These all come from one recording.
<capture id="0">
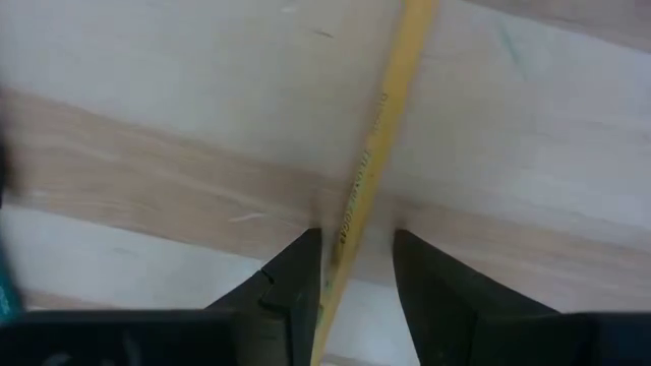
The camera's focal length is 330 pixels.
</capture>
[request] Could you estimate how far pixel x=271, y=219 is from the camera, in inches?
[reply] 4.0 inches or so.
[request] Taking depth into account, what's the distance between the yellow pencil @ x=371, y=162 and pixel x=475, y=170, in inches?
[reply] Estimated: 1.2 inches.
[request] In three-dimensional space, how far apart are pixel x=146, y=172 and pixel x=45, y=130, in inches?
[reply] Looks like 1.1 inches.
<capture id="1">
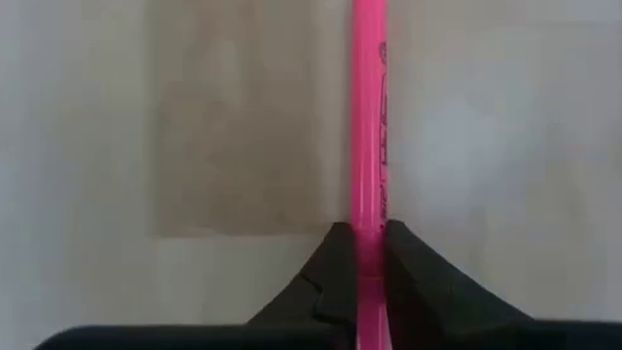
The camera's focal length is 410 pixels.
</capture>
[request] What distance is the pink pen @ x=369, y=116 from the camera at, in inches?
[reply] Somewhere near 3.9 inches.
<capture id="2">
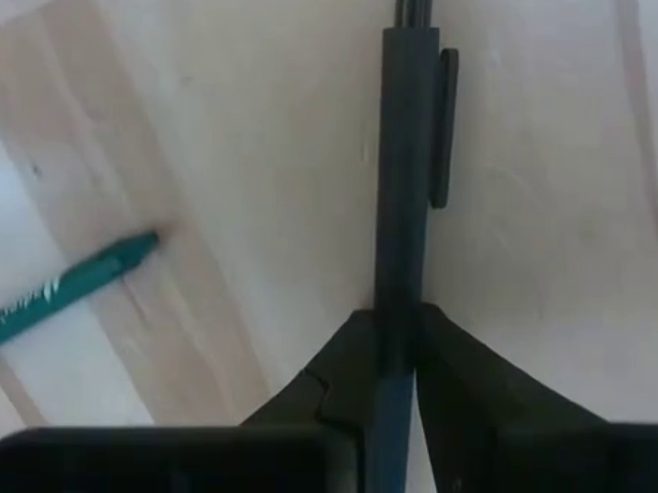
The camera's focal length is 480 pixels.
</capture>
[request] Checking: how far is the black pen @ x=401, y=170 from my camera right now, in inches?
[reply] Maybe 3.3 inches.
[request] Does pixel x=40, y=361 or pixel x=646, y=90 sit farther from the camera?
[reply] Pixel x=40, y=361 is further away.
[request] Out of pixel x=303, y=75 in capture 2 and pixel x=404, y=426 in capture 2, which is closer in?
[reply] Pixel x=303, y=75 in capture 2.
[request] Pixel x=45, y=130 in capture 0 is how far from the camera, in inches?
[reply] Somewhere near 3.6 inches.
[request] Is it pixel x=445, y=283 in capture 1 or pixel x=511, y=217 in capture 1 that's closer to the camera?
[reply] Should be pixel x=445, y=283 in capture 1.
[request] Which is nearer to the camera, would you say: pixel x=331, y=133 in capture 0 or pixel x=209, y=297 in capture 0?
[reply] Pixel x=331, y=133 in capture 0 is closer to the camera.
